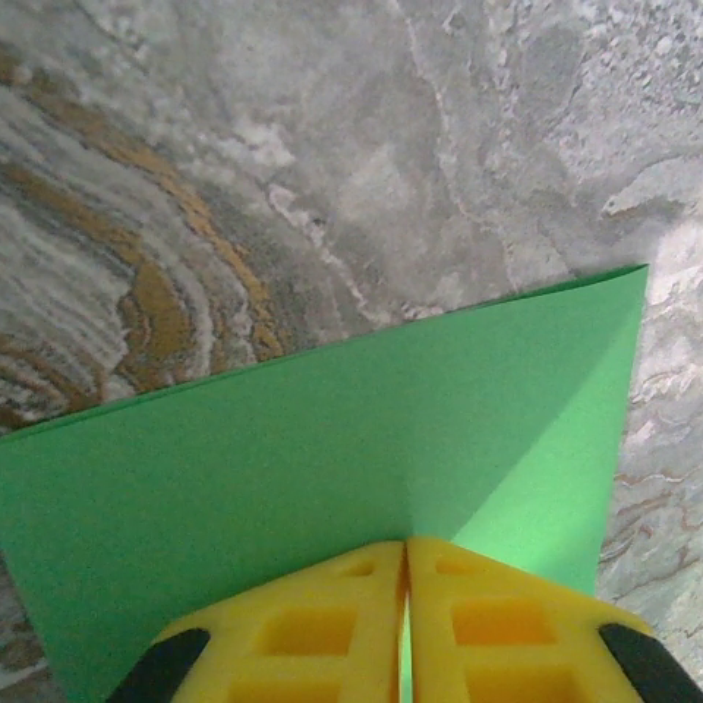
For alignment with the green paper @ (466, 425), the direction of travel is right.
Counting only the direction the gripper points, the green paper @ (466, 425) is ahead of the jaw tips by 0.6 centimetres.
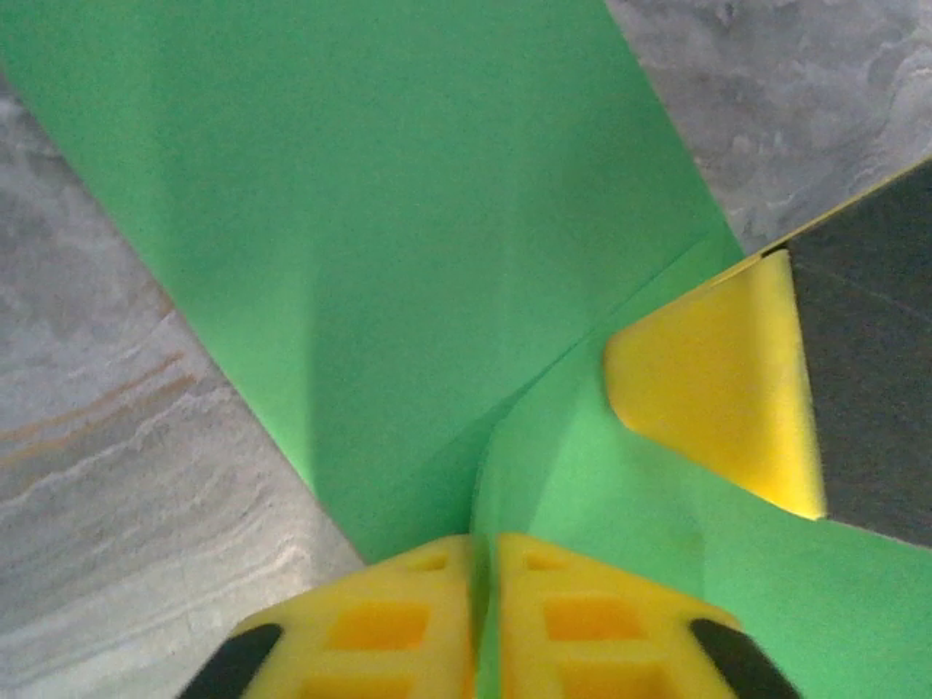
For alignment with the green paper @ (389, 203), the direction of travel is left.
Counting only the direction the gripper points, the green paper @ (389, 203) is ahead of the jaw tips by 2.7 centimetres.
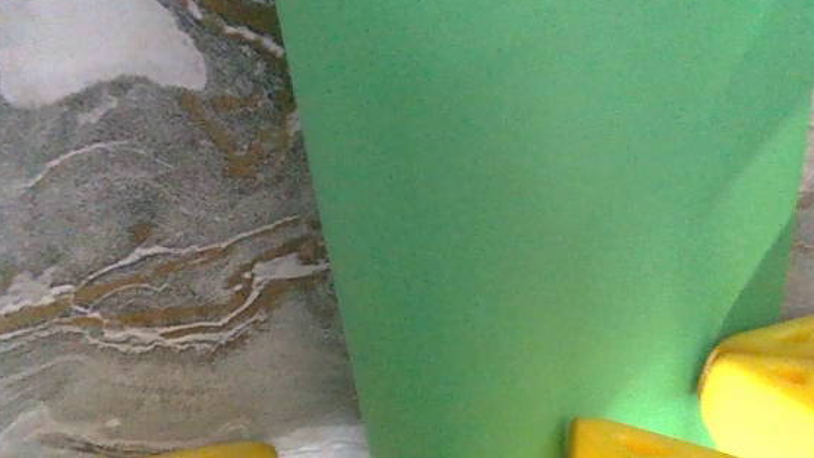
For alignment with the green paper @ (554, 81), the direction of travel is right.
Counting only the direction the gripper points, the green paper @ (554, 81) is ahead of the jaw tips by 1.0 centimetres.
